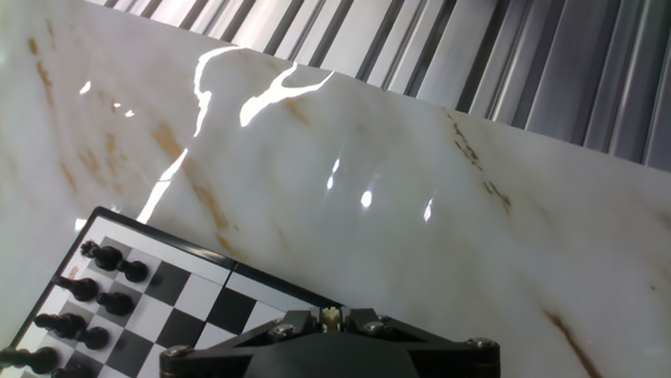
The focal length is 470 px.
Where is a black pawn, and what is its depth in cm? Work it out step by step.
Pixel: (117, 302)
Edges: (102, 304), (133, 304)
Apparent size = 133 - 102 = 31 px
Actual size ~ 1.8 cm
Distance = focal length * actual size / apparent size = 470 * 1.8 / 31 = 27.3 cm
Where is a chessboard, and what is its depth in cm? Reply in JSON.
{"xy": [203, 298], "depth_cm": 28.9}
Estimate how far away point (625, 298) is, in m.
0.281
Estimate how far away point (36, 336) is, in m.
0.290
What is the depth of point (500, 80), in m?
0.349
